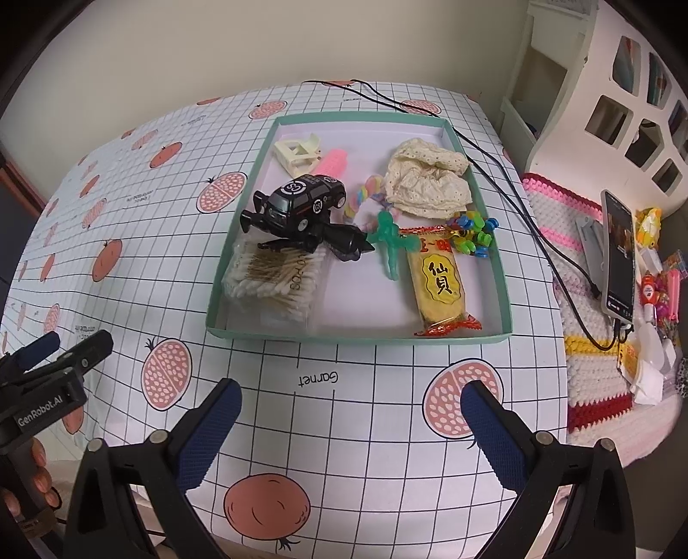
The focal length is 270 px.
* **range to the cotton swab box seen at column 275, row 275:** 18.9 cm
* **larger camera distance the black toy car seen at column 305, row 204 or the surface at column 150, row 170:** the surface at column 150, row 170
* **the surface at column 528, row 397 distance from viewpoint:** 17.9 cm
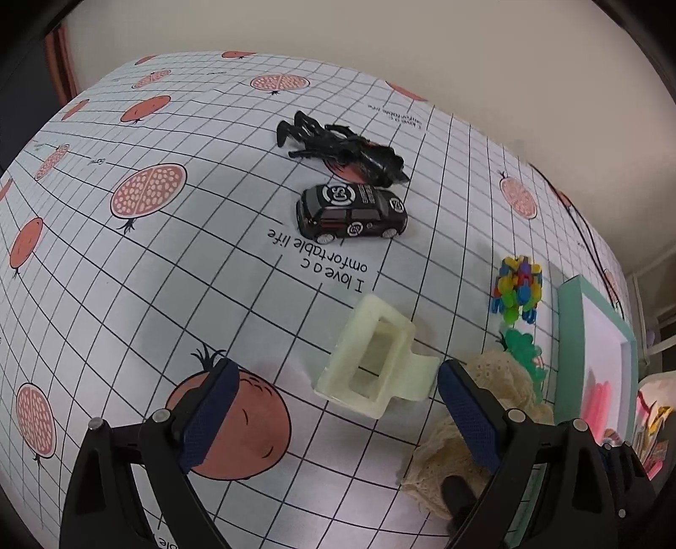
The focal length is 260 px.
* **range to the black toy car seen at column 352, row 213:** 14.6 cm
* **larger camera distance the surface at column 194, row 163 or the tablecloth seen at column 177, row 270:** the surface at column 194, row 163
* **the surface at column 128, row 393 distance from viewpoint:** 10.5 cm
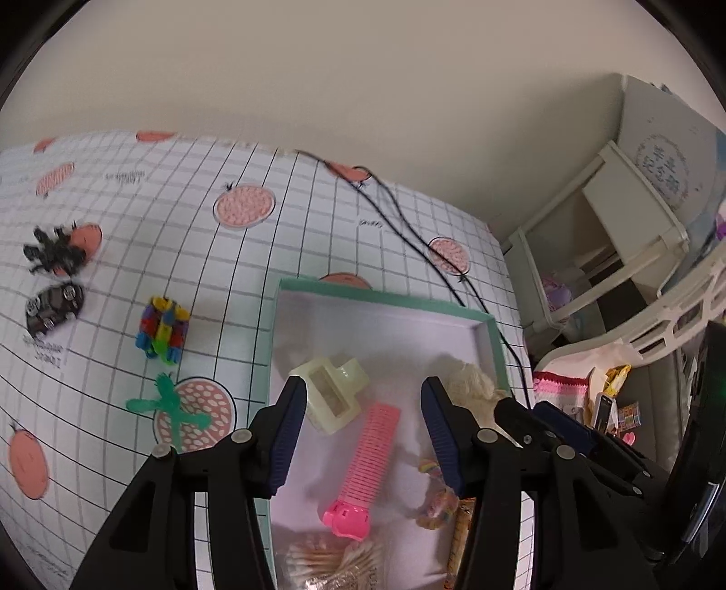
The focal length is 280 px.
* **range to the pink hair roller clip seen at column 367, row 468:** 17.6 cm
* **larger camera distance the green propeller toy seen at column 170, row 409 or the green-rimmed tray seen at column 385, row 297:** the green-rimmed tray
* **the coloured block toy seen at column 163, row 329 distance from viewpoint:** 15.4 cm
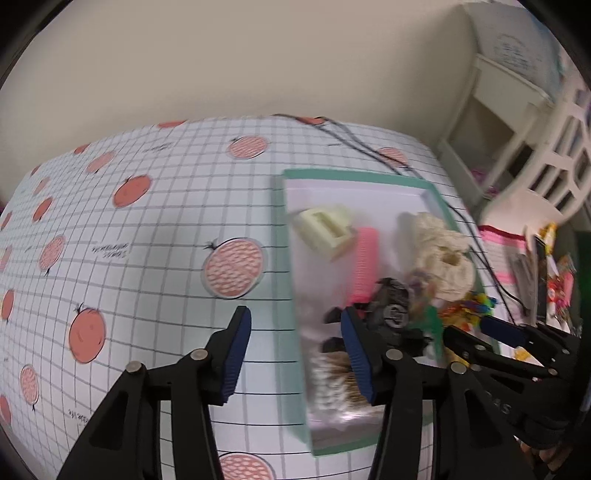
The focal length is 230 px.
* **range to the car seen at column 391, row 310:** 14.5 cm
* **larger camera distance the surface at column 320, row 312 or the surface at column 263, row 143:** the surface at column 263, row 143
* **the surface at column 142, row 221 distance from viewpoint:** 24.6 cm
